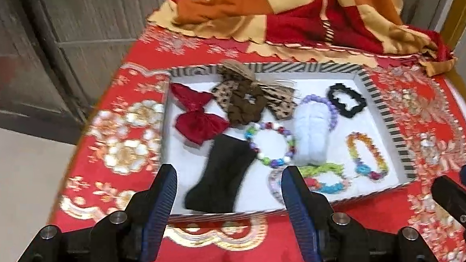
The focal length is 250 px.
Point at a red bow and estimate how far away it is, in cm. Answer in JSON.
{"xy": [199, 127], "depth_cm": 31.5}
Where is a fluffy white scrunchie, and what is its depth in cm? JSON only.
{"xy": [312, 117], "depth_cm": 30.1}
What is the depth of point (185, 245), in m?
0.24
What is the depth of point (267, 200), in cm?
27.8
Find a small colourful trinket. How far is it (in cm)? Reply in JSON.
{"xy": [274, 163], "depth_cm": 30.1}
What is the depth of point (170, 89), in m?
0.35
